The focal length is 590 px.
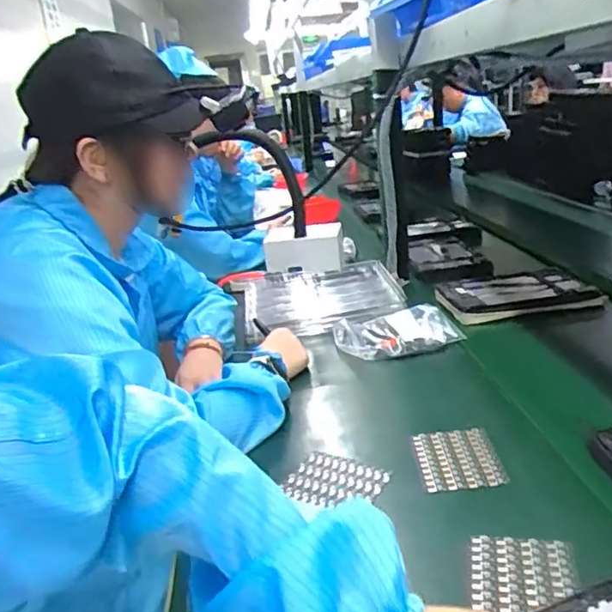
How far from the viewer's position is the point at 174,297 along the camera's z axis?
101.7 centimetres

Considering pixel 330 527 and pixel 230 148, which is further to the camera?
pixel 230 148

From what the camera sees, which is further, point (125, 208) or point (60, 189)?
point (125, 208)

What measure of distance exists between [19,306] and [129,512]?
390 millimetres

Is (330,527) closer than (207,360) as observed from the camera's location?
Yes

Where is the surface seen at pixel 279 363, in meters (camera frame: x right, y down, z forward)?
(-0.036, 0.078, 0.798)

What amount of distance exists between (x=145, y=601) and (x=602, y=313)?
0.792 m

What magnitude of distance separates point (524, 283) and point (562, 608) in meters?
0.715

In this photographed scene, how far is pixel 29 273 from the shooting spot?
657mm

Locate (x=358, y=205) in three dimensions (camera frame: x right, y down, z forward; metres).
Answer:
(0.174, -0.333, 1.947)

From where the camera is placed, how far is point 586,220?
158.4cm

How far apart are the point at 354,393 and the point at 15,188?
1.732ft

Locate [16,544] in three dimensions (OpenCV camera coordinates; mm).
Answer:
(-139, 115, 286)

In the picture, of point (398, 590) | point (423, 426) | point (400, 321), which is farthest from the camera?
point (400, 321)

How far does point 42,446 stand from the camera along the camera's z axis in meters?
0.319

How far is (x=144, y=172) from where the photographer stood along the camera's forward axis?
0.776 metres

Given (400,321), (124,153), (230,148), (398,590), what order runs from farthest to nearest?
(230,148) → (400,321) → (124,153) → (398,590)

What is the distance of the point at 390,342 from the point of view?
88.3cm

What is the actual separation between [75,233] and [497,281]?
71.3 cm

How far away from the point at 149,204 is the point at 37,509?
1.962 feet

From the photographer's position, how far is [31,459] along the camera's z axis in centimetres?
30.7

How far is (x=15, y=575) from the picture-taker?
0.290m

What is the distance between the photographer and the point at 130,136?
0.720 metres
